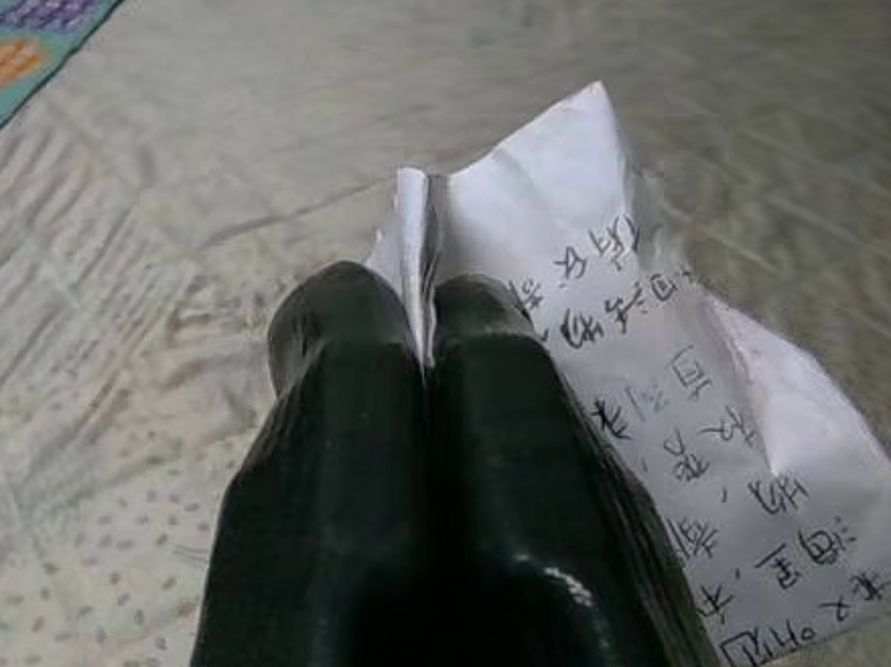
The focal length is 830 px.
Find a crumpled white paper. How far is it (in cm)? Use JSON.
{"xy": [644, 396], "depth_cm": 10.2}
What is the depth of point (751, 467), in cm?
9.6
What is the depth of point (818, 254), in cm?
66.6
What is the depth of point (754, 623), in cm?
9.5
